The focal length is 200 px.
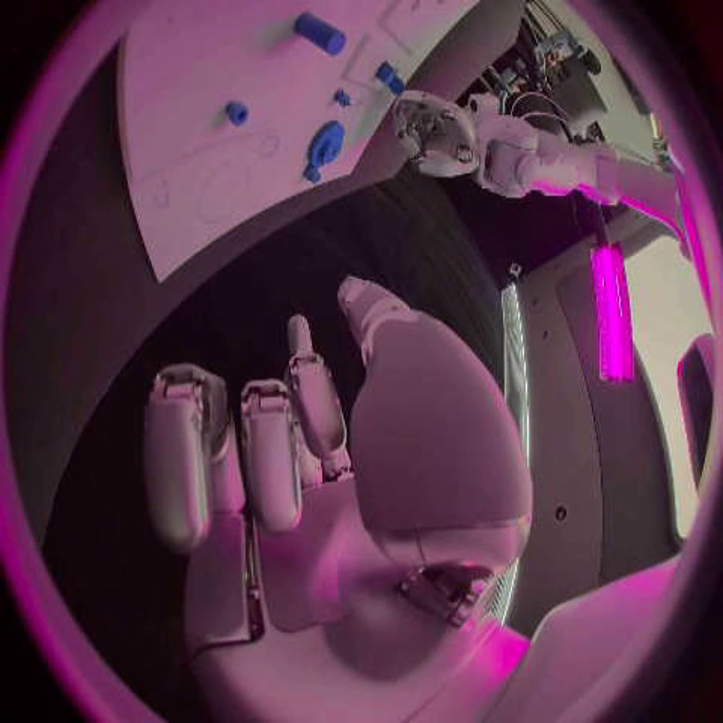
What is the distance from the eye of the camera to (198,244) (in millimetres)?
175

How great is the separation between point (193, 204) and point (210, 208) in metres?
0.025

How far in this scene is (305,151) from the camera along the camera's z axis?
0.210 meters

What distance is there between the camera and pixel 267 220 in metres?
0.299

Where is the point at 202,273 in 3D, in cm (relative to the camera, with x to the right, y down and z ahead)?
(-21.8, -10.0, 23.0)

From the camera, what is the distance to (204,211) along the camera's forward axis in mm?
151

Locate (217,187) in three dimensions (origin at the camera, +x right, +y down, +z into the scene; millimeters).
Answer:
(-136, -137, 144)

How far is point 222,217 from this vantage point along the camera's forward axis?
18.1 cm

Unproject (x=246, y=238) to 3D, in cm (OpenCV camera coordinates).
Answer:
(-17.9, -16.0, 28.0)

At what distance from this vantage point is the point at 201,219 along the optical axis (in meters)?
0.154

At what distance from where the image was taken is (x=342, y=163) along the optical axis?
31.3 centimetres

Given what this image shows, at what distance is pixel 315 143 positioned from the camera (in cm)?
20.4

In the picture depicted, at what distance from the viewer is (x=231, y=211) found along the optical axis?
0.616 feet

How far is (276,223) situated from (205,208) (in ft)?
0.640
